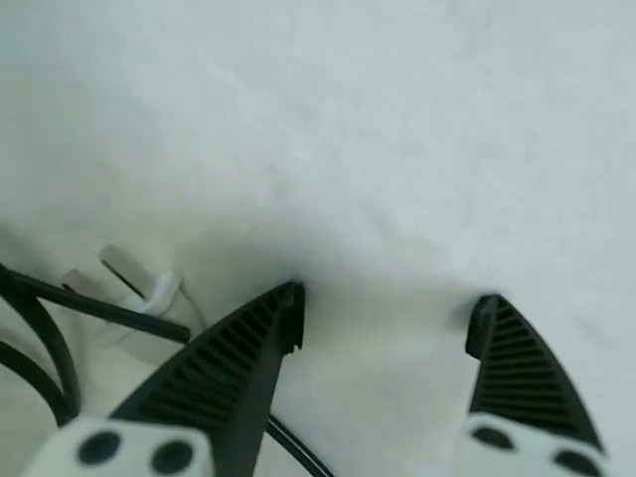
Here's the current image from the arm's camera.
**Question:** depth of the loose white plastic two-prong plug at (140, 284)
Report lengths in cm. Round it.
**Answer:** 14 cm

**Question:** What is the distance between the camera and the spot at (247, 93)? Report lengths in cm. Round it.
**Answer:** 13 cm

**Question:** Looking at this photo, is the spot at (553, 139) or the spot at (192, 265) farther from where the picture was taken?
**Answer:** The spot at (192, 265)

